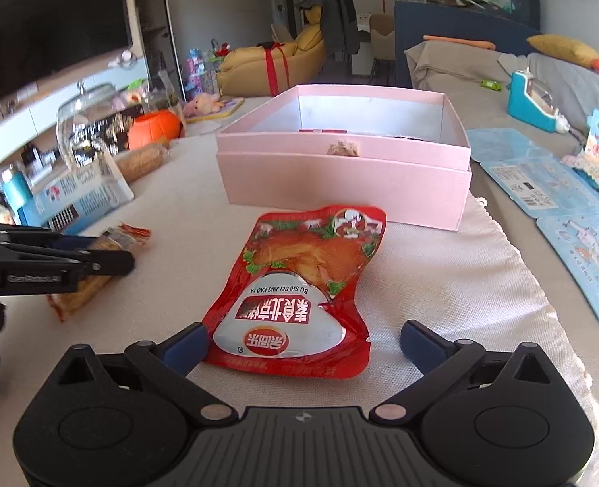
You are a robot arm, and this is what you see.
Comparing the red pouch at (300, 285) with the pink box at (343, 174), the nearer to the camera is the red pouch.
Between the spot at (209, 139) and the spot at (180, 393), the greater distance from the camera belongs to the spot at (209, 139).
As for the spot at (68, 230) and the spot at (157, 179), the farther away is the spot at (157, 179).
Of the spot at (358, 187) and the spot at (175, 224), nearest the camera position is the spot at (358, 187).
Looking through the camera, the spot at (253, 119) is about 27.2 centimetres away.
